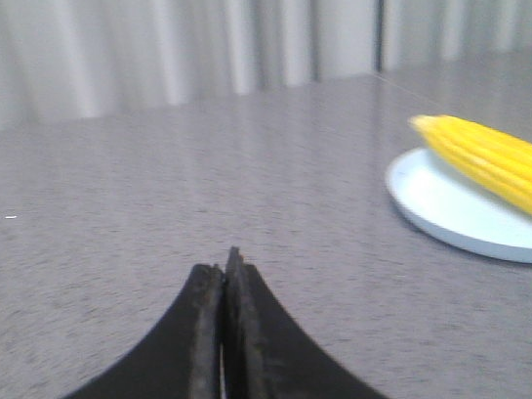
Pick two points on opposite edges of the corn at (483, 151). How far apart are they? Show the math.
True span ≈ 4.7 cm
Endpoints: (468, 177), (496, 130)
Span in the image = √((496 − 468)² + (177 − 130)²) = 55 px
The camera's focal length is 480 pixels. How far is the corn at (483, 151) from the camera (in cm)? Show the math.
Distance = focal length × true span / span in the image = 480 × 4.7 / 55 = 41.0 cm
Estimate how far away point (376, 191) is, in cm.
45.2
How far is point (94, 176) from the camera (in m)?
0.538
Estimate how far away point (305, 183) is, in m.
0.478
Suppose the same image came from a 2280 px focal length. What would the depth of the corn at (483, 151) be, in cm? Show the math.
Distance = focal length × true span / span in the image = 2280 × 4.7 / 55 = 194.8 cm
